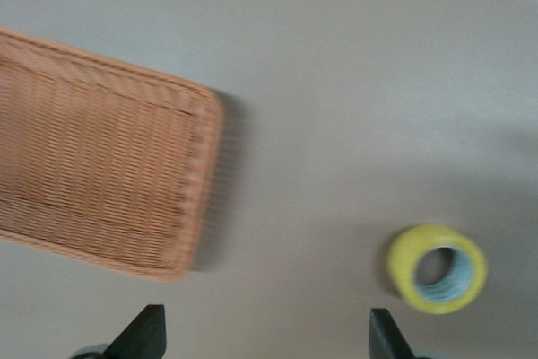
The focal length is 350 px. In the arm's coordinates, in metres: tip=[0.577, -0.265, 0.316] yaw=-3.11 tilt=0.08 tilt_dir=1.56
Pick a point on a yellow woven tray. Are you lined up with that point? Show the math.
Yellow woven tray: pixel (108, 141)
Where the gripper would land: (283, 201)
Gap right in the image: about -0.228 m
Gap up in the image: about 0.085 m
Image right, in the arm's axes = (cos(yaw), sin(yaw)) = (cos(-3.11), sin(-3.11)) = (-1.000, -0.032)
Image up, in the arm's axes = (-sin(yaw), cos(yaw)) = (0.032, -1.000)
Move = gap right * image right + gap up * image up = -0.228 * (-1.000, -0.032) + 0.085 * (0.032, -1.000) = (0.231, -0.078) m
Target = tip + move = (0.577, -0.265) + (0.231, -0.078) = (0.808, -0.343) m
Distance to move = sqrt(0.231^2 + (-0.078)^2) = 0.244 m
Lined up (within 0.02 m)? 0.244 >= 0.02, so no
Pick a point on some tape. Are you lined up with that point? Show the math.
Tape: pixel (449, 294)
Where the gripper would land: (283, 201)
Gap right in the image: about 0.222 m
Gap up in the image: about -0.126 m
Image right, in the arm's axes = (cos(yaw), sin(yaw)) = (cos(-3.11), sin(-3.11)) = (-1.000, -0.032)
Image up, in the arm's axes = (-sin(yaw), cos(yaw)) = (0.032, -1.000)
Move = gap right * image right + gap up * image up = 0.222 * (-1.000, -0.032) + (-0.126) * (0.032, -1.000) = (-0.226, 0.119) m
Target = tip + move = (0.577, -0.265) + (-0.226, 0.119) = (0.351, -0.146) m
Distance to move = sqrt((-0.226)^2 + 0.119^2) = 0.255 m
Lined up (within 0.02 m)? 0.255 >= 0.02, so no
